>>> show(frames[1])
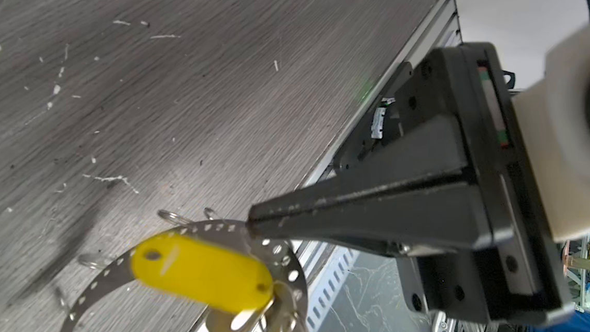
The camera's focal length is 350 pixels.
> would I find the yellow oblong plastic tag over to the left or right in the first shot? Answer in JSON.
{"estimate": "left"}
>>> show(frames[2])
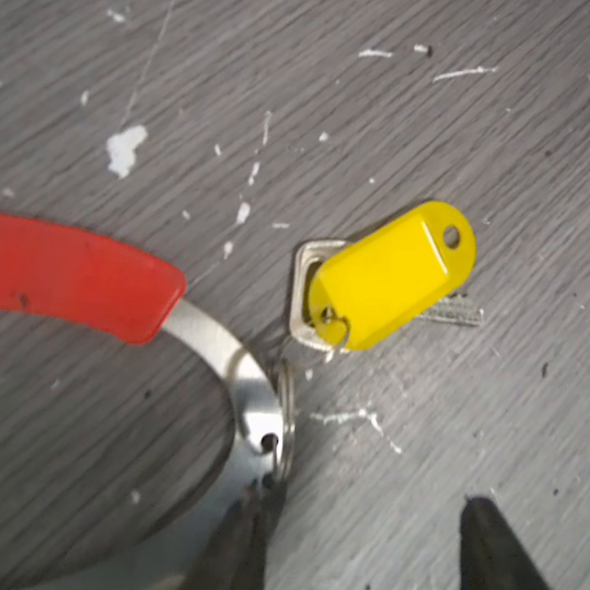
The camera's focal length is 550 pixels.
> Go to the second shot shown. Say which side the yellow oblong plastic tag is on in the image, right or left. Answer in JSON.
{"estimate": "right"}
